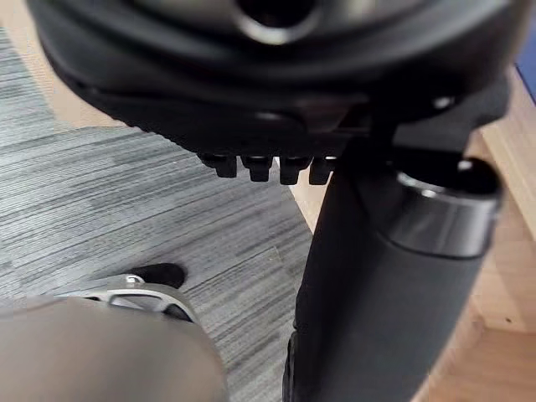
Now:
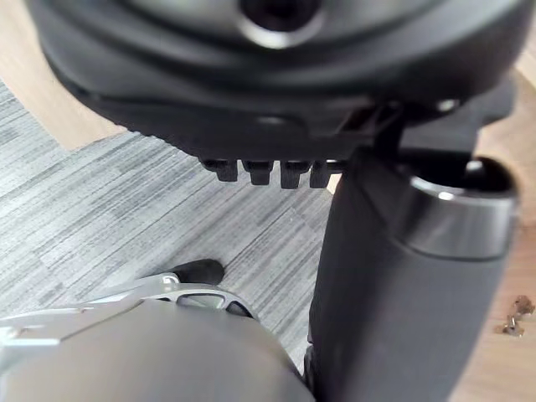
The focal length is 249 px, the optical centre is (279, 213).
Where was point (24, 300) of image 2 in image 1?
out of view
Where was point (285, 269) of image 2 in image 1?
[248, 308]
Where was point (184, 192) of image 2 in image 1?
[172, 201]
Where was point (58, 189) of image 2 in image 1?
[42, 162]
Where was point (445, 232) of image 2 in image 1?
moved
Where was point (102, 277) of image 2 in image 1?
[55, 267]
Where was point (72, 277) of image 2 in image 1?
[24, 258]
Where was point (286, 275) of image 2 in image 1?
[247, 316]
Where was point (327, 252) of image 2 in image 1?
on the gripper
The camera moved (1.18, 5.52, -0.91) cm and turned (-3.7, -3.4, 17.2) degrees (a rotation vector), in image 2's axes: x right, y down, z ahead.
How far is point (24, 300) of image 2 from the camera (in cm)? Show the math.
In image 1: out of view, so can't triangulate
Depth ~ 47.0 cm
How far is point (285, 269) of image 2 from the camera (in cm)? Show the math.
In image 1: (248, 308)
Lens distortion: small
Corrected for the turn = (248, 308) rotated by (3.7, 3.4, -17.2) degrees = (290, 293)
Shift in y = 293 - 269 = 24 px
Pixels from centre = 293 - 213 = 80 px
Depth = (focal length * move down - pixels from centre * move ahead) / shift = (249 * 5.52 - 80 * (-0.91)) / 24 = (1374.48 - (-72.8)) / 24 = 1447.28 / 24 = 60.3 cm
